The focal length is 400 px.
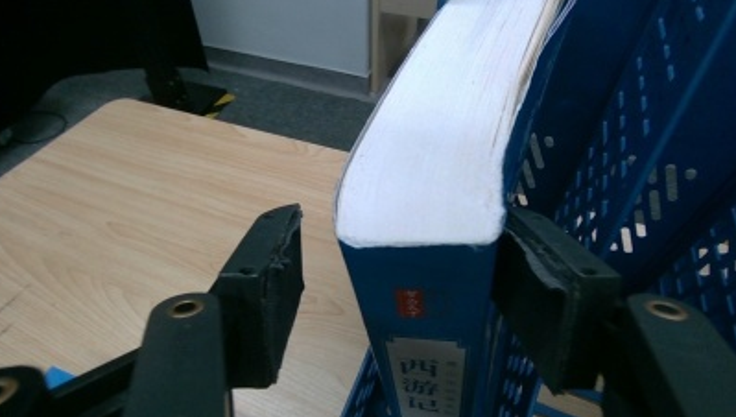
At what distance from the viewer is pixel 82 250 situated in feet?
1.205

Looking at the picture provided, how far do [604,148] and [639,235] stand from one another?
11.4 cm

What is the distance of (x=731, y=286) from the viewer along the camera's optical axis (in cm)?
21.1

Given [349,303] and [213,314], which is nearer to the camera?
[213,314]

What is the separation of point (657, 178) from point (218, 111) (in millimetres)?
1512

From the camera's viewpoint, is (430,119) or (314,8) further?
(314,8)

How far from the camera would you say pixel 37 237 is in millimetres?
377

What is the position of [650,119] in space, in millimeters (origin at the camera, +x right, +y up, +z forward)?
(110, 35, 156)

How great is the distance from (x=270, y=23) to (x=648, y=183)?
1.528 meters

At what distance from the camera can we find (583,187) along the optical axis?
0.228m

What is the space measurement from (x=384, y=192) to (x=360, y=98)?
5.069 feet

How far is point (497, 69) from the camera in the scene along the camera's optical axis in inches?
4.07

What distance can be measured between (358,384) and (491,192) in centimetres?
16.7

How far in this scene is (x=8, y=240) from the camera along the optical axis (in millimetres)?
373

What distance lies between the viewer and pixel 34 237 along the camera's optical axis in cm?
37.7

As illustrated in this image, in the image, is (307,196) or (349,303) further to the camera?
(307,196)

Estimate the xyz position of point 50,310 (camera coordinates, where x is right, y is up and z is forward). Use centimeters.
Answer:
(-26.3, -8.5, 32.6)

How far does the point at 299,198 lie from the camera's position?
41.2 centimetres

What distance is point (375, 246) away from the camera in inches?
3.06

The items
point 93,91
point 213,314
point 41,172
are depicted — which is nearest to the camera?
point 213,314

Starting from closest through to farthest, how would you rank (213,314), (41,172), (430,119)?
(213,314) → (430,119) → (41,172)

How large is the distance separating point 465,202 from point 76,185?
18.92 inches

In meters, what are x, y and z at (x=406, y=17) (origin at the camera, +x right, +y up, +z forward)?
(0.161, 0.790, 1.654)
